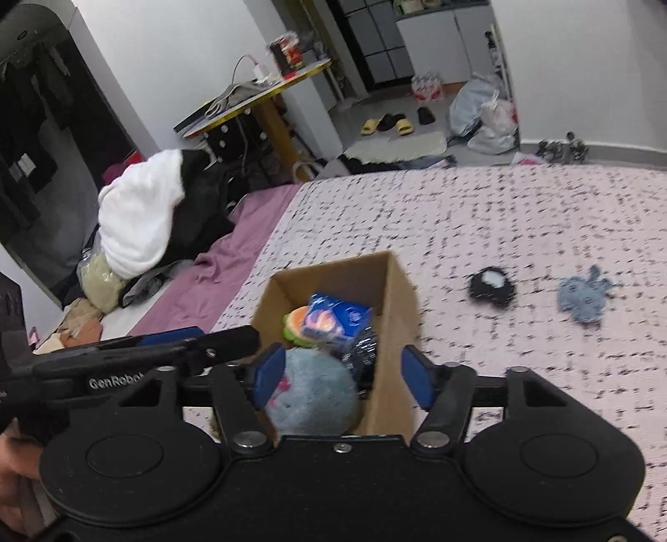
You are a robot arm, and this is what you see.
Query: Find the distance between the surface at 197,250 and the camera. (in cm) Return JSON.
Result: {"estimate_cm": 73.7}
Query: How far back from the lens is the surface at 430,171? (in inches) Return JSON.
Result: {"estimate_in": 22.7}
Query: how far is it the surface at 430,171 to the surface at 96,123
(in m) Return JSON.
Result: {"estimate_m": 2.923}
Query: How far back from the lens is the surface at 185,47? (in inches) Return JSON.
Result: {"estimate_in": 48.8}
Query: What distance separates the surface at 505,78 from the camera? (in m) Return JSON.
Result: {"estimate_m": 1.167}
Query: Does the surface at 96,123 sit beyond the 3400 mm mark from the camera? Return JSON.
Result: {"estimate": false}
